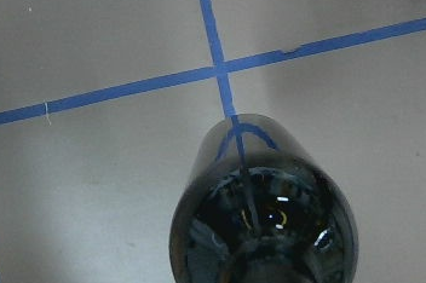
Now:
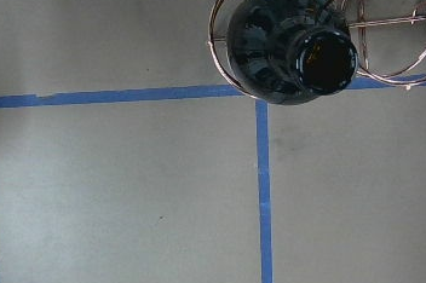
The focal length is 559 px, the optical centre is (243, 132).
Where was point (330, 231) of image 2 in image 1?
out of view
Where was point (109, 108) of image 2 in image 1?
[353, 51]
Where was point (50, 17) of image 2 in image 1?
out of view
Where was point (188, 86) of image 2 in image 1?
out of view
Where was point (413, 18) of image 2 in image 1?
out of view
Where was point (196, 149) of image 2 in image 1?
out of view
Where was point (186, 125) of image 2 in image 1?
out of view
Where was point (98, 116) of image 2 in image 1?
[344, 61]
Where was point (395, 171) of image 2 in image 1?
out of view
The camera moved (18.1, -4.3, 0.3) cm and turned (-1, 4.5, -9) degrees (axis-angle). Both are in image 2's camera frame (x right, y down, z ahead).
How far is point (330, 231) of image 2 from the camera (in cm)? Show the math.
In image 1: out of view, so can't triangulate
Depth ≈ 50.3 cm
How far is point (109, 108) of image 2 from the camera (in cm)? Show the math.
In image 1: (353, 51)
Lens distortion: small
Corrected for the turn = (353, 51) rotated by (1, -4.5, 9) degrees = (320, 57)
Parallax in x = 320 − 109 = 211 px
Pixels from centre = 320 − 243 = 77 px
Depth = (focal length × move right − pixels from centre × move ahead) / parallax = (559 × 18.1 − 77 × 0.3) / 211 = (10117.9 − 23.1) / 211 = 10094.8 / 211 = 47.8 cm
